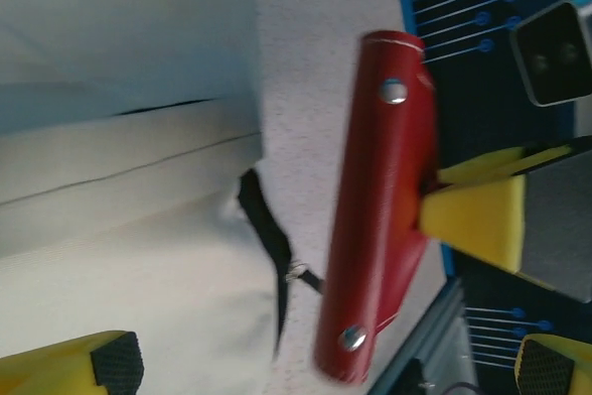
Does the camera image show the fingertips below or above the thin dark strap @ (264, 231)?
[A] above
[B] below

[B]

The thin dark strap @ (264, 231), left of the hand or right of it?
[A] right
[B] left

[B]

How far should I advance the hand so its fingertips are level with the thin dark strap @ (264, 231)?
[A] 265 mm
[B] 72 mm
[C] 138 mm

[C]

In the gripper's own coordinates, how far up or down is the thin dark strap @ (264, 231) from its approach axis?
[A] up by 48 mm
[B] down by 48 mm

[B]

